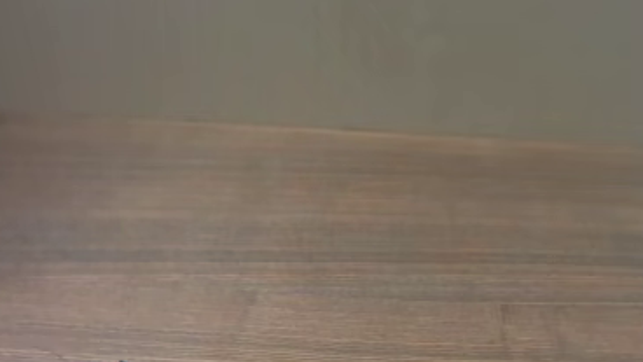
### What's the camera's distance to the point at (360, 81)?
608 mm

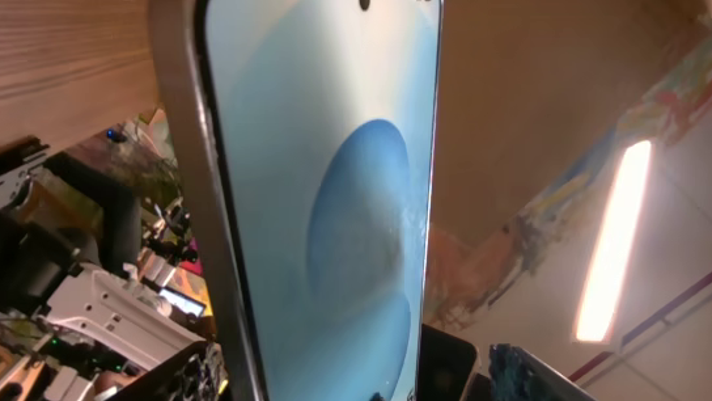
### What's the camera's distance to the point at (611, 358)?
2060 mm

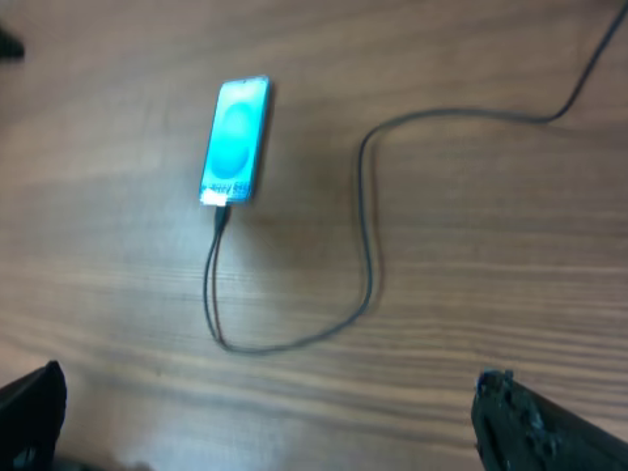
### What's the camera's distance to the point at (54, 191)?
584 mm

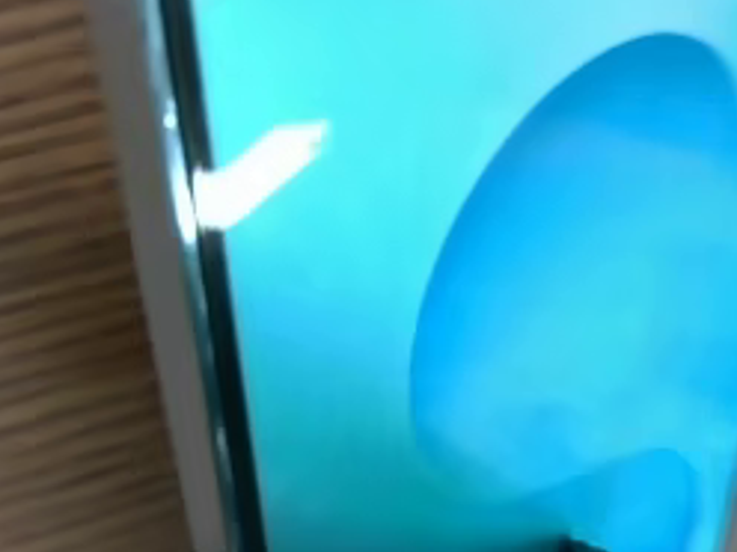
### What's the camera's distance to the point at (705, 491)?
122 mm

